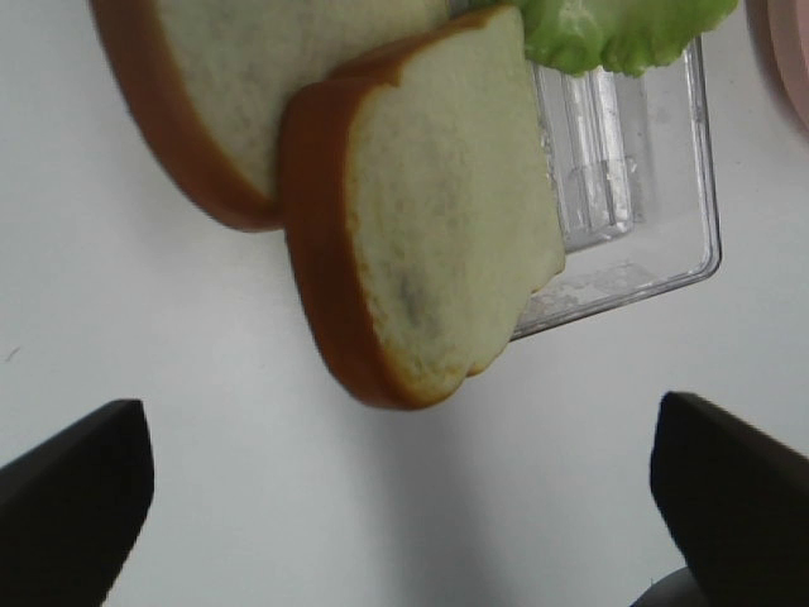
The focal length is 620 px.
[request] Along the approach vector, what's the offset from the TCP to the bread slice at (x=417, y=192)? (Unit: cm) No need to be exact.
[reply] The bread slice at (x=417, y=192) lies ahead of the gripper tips, along the gripper axis, by 6 cm.
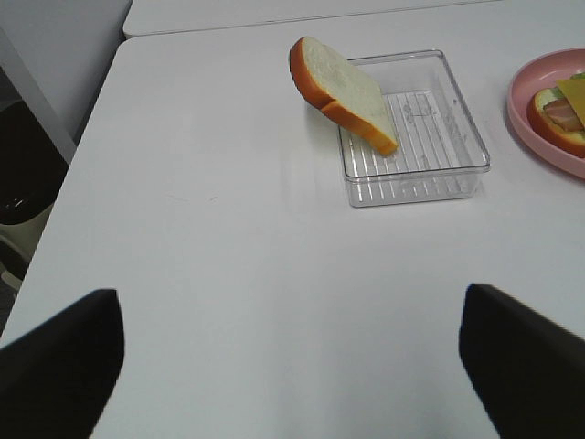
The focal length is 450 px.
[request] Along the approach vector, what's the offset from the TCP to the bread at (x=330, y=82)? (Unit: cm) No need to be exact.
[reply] The bread at (x=330, y=82) lies ahead of the gripper tips, along the gripper axis, by 35 cm.
